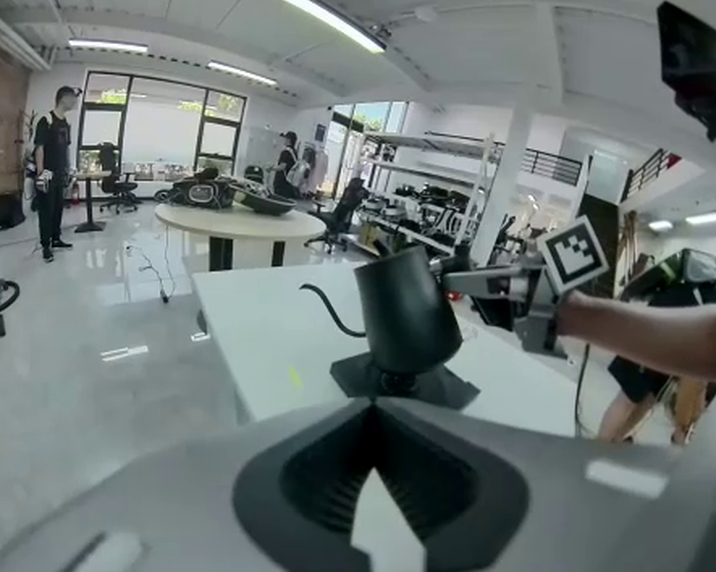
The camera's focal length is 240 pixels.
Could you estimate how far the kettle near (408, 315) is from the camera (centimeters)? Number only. 29.0
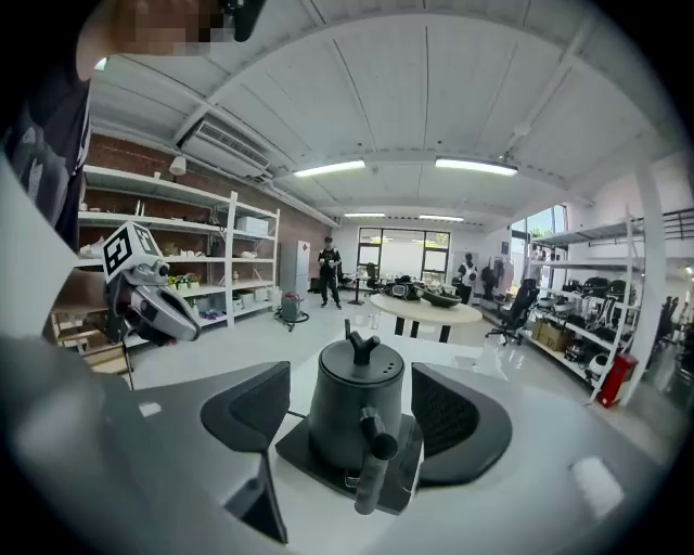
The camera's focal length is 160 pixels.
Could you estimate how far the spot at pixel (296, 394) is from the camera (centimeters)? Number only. 30.9
